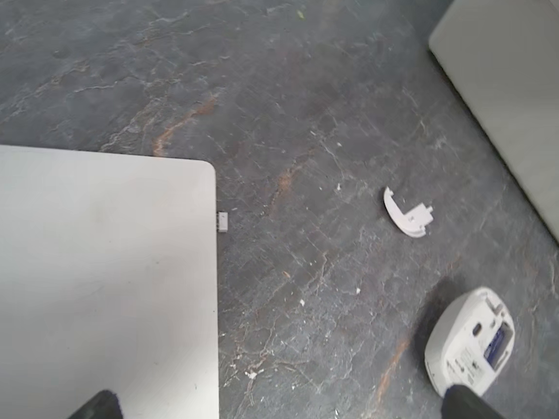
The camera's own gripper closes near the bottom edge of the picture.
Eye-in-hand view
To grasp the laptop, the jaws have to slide left.
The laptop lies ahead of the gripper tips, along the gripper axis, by 11.3 centimetres.
